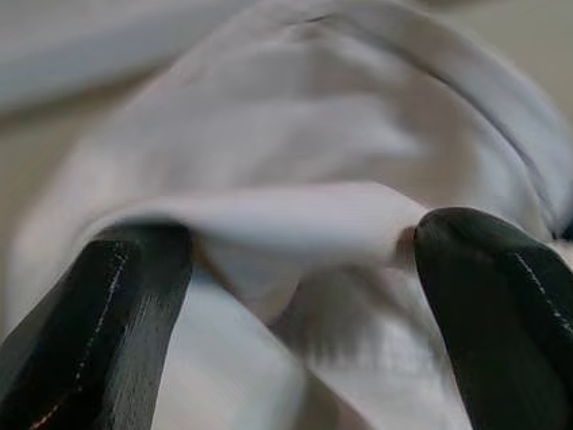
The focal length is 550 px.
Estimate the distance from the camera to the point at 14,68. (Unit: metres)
0.351 m
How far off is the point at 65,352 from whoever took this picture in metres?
0.060 m
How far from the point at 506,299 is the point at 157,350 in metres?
0.049 m
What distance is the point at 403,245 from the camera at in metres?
0.103 m
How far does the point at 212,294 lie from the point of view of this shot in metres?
0.108 m
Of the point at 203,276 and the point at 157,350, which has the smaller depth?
The point at 157,350
